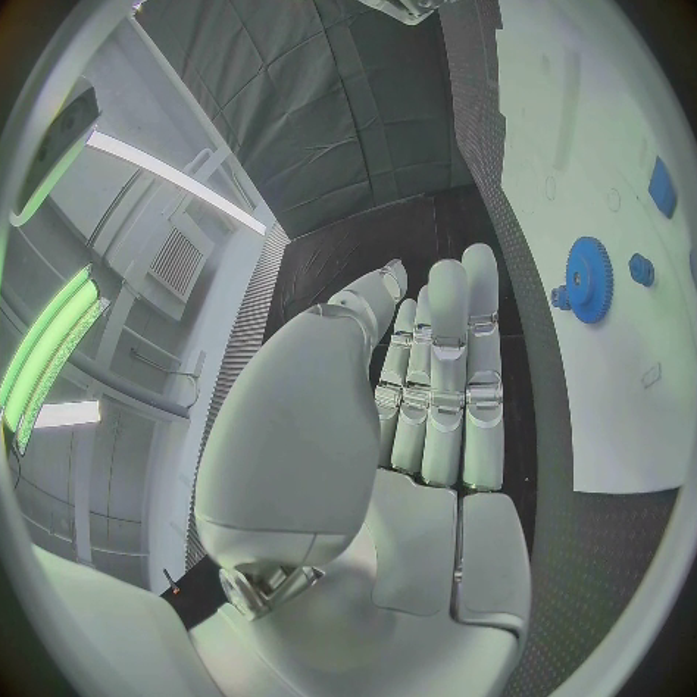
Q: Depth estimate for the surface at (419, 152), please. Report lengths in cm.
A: 86.2
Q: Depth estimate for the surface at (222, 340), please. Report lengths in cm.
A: 140.6
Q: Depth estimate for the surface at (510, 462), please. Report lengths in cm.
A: 54.8
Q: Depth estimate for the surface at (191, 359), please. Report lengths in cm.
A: 143.6
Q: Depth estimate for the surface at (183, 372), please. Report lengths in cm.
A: 142.0
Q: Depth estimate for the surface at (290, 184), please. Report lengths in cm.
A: 105.5
